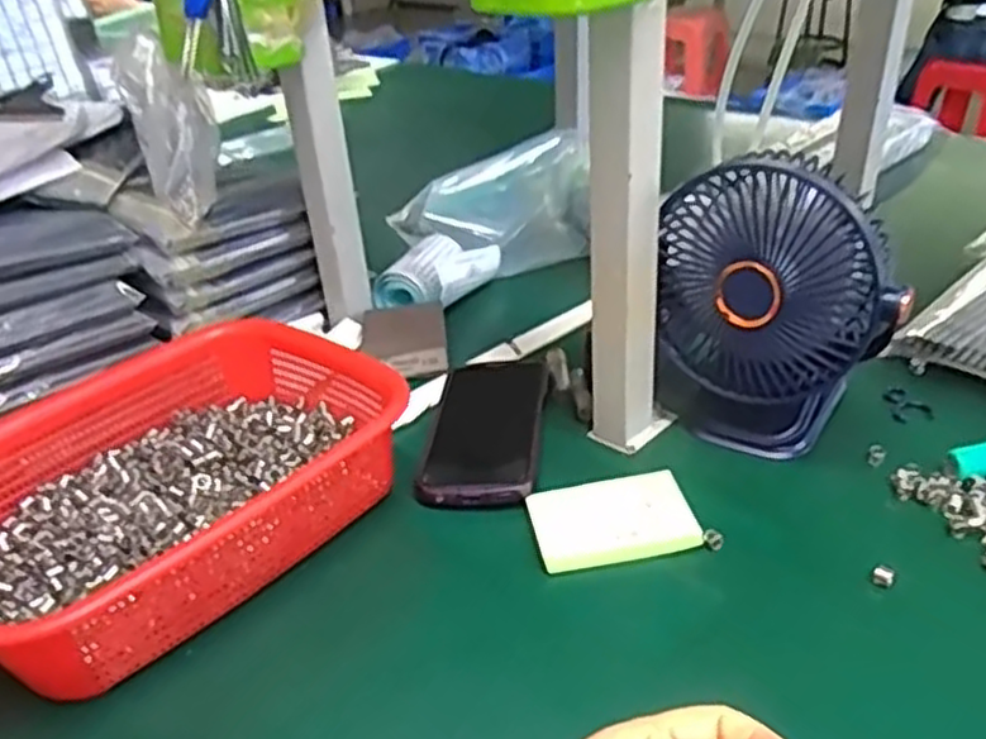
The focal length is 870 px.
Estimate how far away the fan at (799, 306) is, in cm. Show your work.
Edge pixels: (783, 152), (783, 459)
Real span ~ 19.8 cm
Span in the image = 459 - 152 = 307 px
Distance from the camera = focal length * real span / span in the image = 870 * 19.8 / 307 = 56.1 cm
